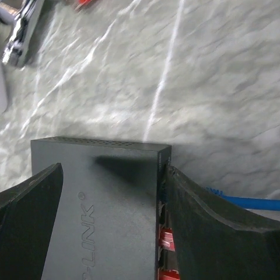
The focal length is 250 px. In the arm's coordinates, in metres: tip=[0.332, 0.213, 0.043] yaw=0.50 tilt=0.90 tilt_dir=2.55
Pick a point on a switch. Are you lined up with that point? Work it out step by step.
Switch: at (103, 204)
Going straight down, the gripper lands at: (114, 169)
Offset right in the image ≈ -0.008 m
Offset up in the image ≈ -0.023 m
Image right, in the arm's axes = (cos(yaw), sin(yaw)) = (cos(0.50), sin(0.50)) = (0.878, 0.479)
Image up, in the arm's axes = (-sin(yaw), cos(yaw)) = (-0.479, 0.878)
Move = offset right × image right + offset up × image up = -0.008 × (0.878, 0.479) + (-0.023) × (-0.479, 0.878) = (0.004, -0.024) m
Target = tip + move = (0.332, 0.213) + (0.004, -0.024) = (0.336, 0.189) m
Length of the move = √(0.004² + (-0.024)²) = 0.024 m
Lined up (within 0.02 m)? 0.024 ≥ 0.02, so no
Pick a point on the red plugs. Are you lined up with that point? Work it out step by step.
Red plugs: at (166, 239)
Going straight down, the gripper lands at: (114, 169)
Offset right in the image ≈ 0.029 m
Offset up in the image ≈ -0.043 m
Image right, in the arm's axes = (cos(yaw), sin(yaw)) = (cos(0.50), sin(0.50)) = (0.878, 0.479)
Image up, in the arm's axes = (-sin(yaw), cos(yaw)) = (-0.479, 0.878)
Move = offset right × image right + offset up × image up = 0.029 × (0.878, 0.479) + (-0.043) × (-0.479, 0.878) = (0.046, -0.024) m
Target = tip + move = (0.332, 0.213) + (0.046, -0.024) = (0.378, 0.189) m
Length of the move = √(0.046² + (-0.024)²) = 0.052 m
Lined up (within 0.02 m)? 0.052 ≥ 0.02, so no
